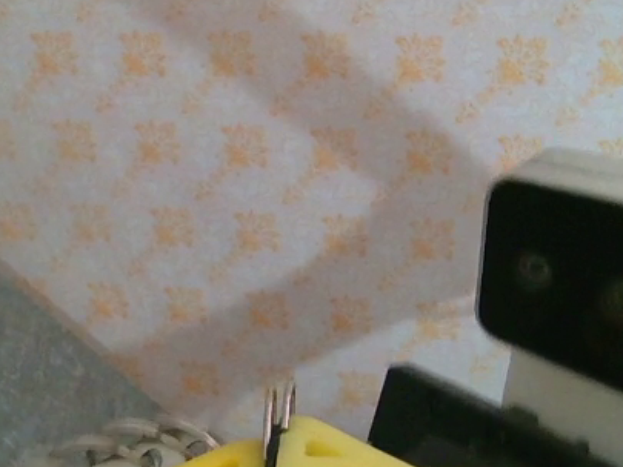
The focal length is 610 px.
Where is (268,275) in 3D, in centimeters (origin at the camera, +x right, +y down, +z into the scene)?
(-4.9, 4.7, 67.6)

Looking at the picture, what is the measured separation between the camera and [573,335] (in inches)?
5.49

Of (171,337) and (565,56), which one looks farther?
(171,337)

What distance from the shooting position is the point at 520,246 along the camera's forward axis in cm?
14.1

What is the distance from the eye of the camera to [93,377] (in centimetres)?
63.4

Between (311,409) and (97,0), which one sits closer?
(97,0)

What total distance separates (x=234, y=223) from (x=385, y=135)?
186 millimetres

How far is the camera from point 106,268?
2.245ft

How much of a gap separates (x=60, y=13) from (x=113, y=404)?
414mm

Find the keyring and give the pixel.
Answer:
[277, 403]

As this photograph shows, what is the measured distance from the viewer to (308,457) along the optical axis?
7.8cm

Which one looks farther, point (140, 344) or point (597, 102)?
point (140, 344)

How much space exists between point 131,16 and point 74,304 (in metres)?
0.338

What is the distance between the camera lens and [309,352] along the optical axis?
0.700 metres

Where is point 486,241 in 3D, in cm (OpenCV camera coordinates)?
(4.1, 0.2, 14.6)

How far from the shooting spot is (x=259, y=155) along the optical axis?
2.091ft

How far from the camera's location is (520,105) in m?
0.609

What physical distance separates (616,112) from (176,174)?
17.56 inches
